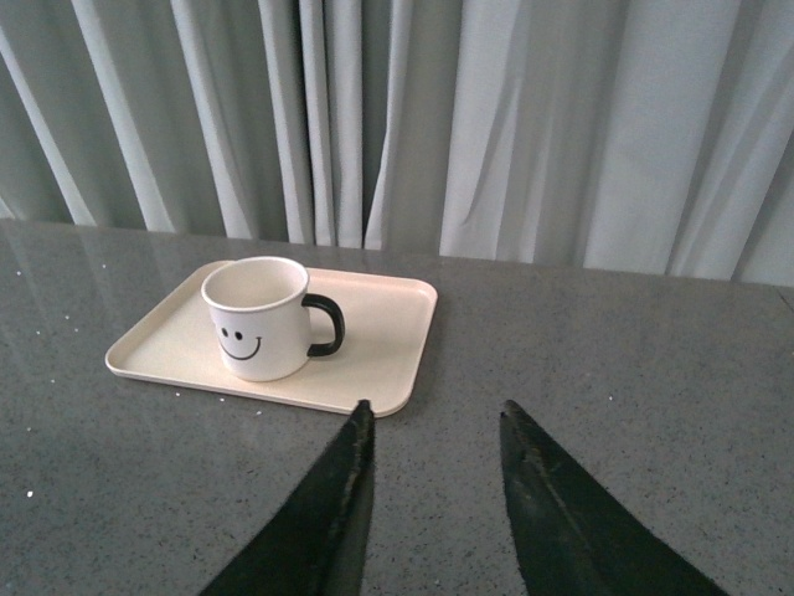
From this photo, how wide is the mug @ (x=261, y=347)? 100 mm
Which is nearer in depth, the mug @ (x=261, y=347) or the plate @ (x=171, y=348)? the mug
